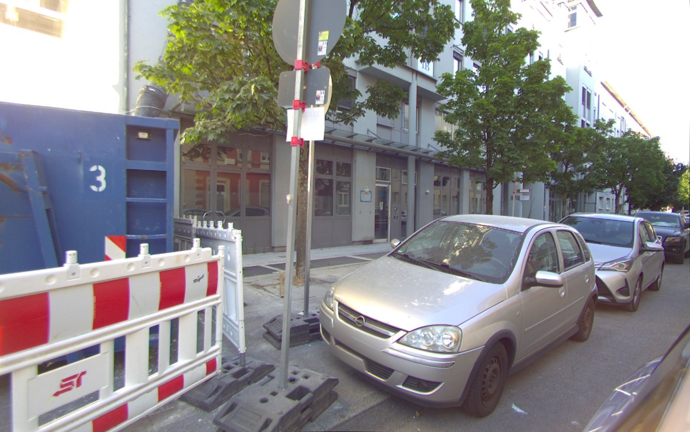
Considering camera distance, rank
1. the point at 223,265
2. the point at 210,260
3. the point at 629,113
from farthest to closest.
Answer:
the point at 629,113 → the point at 210,260 → the point at 223,265

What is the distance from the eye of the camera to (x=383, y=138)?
14241 mm

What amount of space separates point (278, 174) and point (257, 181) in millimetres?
8089

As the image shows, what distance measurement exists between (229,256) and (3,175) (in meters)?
7.27

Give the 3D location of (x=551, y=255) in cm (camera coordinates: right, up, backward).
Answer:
(223, -44, -378)

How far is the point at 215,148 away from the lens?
13523 mm

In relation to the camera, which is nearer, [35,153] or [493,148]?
[35,153]

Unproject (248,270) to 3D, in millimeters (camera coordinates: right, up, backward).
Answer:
(-1957, -1190, -7574)

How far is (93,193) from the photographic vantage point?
286cm

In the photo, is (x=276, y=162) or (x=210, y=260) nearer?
(x=210, y=260)

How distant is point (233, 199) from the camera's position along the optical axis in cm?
998

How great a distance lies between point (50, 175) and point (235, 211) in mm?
7359

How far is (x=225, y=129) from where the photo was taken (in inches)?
385

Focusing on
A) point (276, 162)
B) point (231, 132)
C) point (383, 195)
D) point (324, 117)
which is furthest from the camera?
point (383, 195)

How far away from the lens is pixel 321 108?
7.82ft

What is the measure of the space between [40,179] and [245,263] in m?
6.18

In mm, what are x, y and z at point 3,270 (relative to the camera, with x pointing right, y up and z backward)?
(-2476, -411, -2624)

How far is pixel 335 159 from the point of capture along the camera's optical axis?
12489 mm

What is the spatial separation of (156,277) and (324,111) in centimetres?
580

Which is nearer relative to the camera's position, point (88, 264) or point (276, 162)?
point (88, 264)

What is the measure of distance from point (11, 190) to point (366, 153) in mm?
11375

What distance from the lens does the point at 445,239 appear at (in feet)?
12.5

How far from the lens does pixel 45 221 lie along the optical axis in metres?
2.59
